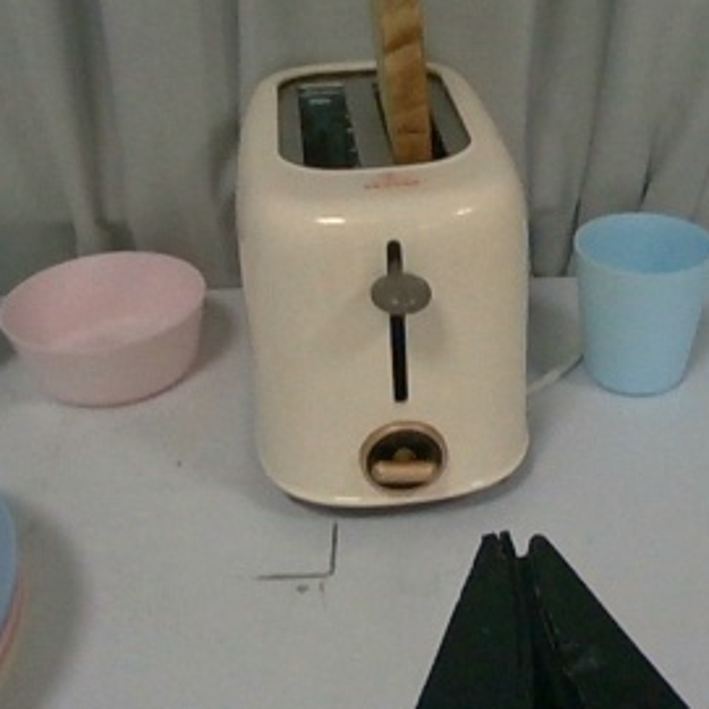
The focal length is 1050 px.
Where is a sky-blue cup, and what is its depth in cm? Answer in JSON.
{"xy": [644, 302], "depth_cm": 52.4}
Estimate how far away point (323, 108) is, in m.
0.53
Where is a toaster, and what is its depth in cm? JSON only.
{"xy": [388, 286], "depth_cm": 41.1}
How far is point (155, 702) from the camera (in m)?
0.38
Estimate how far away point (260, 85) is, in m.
0.55
